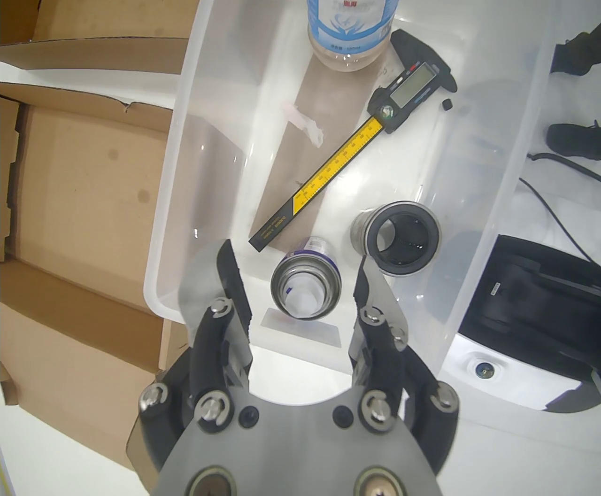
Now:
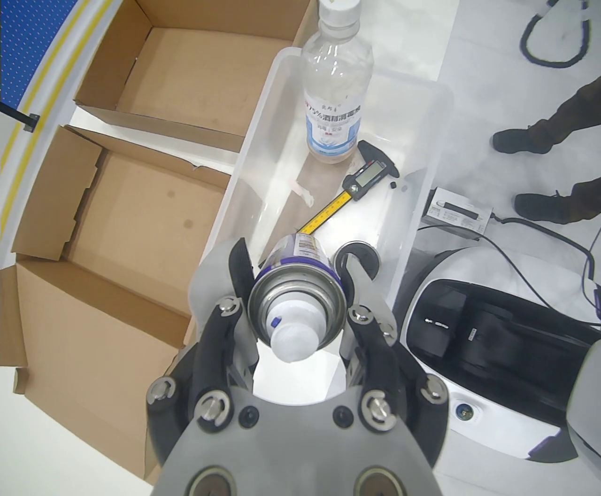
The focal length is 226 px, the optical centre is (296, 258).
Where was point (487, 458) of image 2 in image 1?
[498, 402]
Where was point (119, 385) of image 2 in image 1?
[102, 404]
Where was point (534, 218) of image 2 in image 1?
[567, 153]
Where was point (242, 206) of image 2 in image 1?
[206, 164]
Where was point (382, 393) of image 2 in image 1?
on the gripper
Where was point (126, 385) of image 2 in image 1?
[109, 405]
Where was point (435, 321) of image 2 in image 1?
hidden
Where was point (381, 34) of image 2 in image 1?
out of view
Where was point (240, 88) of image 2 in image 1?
out of view
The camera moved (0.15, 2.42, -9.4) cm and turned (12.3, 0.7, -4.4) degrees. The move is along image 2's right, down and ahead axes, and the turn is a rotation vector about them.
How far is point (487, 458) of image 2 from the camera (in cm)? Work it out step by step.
In image 1: (498, 402)
Lens distortion: too large to triangulate
Estimated depth ≈ 86.0 cm
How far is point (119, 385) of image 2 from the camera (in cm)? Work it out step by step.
In image 1: (102, 404)
Lens distortion: too large to triangulate
Estimated depth ≈ 29.5 cm
